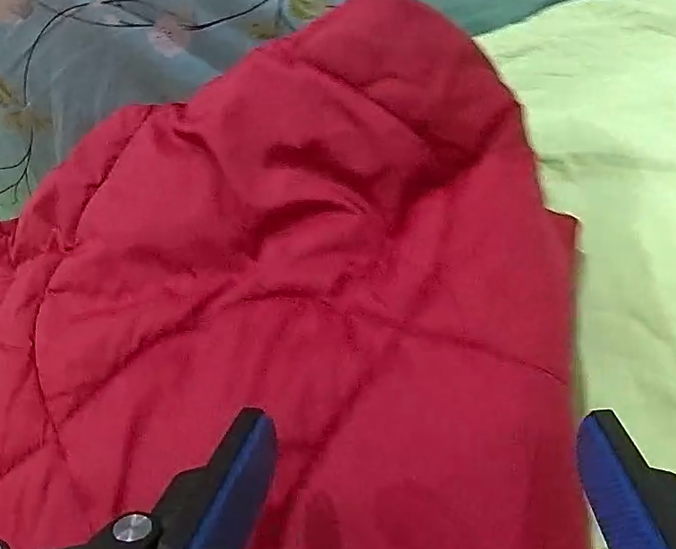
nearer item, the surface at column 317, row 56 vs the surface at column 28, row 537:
The surface at column 28, row 537.
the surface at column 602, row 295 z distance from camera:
20.8cm.
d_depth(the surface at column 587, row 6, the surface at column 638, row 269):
8.6cm.
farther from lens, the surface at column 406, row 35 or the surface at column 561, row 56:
The surface at column 561, row 56.
